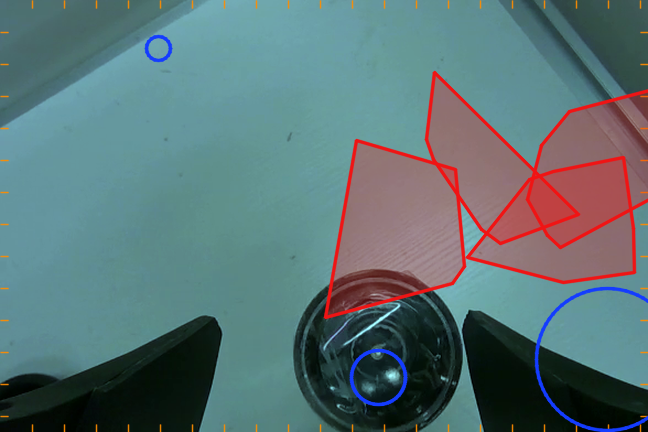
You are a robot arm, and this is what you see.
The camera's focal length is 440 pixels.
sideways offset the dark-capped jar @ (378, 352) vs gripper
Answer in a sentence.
Measured sideways from the fingers, the position of the dark-capped jar @ (378, 352) is 1.4 cm to the right.
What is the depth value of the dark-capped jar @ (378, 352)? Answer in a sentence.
The dark-capped jar @ (378, 352) has a depth from the camera of 15.5 cm.
